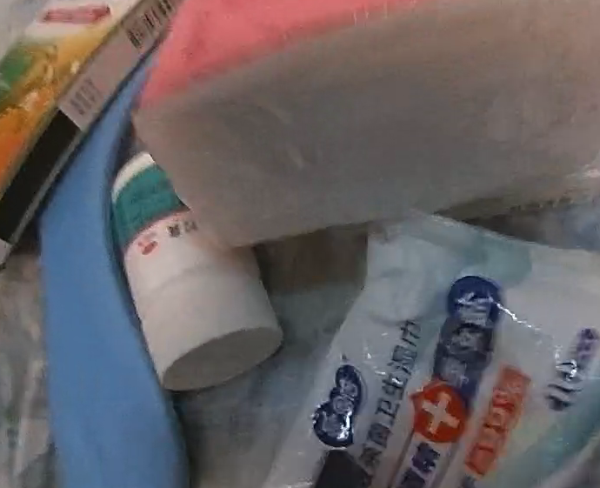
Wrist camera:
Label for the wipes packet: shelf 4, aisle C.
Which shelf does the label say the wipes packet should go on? The wipes packet should go on shelf 4.
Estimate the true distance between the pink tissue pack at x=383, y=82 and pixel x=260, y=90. around 2.0 centimeters
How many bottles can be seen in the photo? There is one bottle.
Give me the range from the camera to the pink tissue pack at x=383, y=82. around 8.6 centimeters
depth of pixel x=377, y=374 around 11.0 centimeters
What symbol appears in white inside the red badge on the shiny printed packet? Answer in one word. Cross
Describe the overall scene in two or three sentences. Packaged household items lie close together in a cluttered view. A large pink and pale wrapped pack sits at the top, with a shiny printed packet at the lower right. A long curved blue object runs down the left side, near a colourful box.
